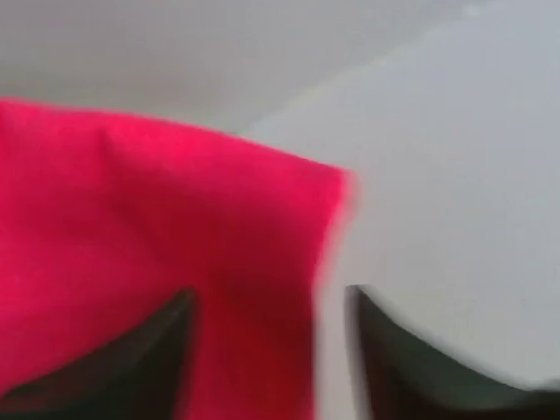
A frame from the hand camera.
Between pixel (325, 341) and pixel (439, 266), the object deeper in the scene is pixel (325, 341).
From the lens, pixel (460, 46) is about 10 in away.
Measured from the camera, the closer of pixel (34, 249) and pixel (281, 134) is pixel (34, 249).
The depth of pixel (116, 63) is 10 in.
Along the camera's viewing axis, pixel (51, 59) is 9 in out.
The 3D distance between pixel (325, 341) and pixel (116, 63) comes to 9 in.
